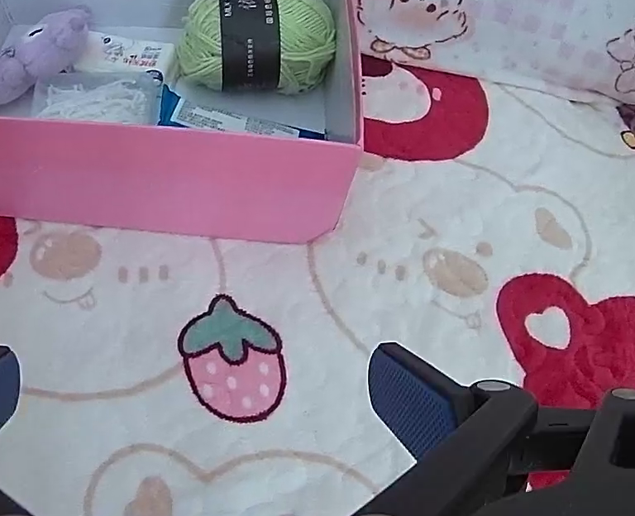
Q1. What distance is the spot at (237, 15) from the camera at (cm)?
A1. Approximately 40.9 cm.

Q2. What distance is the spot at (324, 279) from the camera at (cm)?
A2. Approximately 40.4 cm.

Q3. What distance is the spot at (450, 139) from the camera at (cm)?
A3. Approximately 47.8 cm.

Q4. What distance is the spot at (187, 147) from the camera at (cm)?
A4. Approximately 32.0 cm.

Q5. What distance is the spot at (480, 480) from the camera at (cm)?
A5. Approximately 7.2 cm.

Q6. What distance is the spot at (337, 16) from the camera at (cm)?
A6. Approximately 43.8 cm.

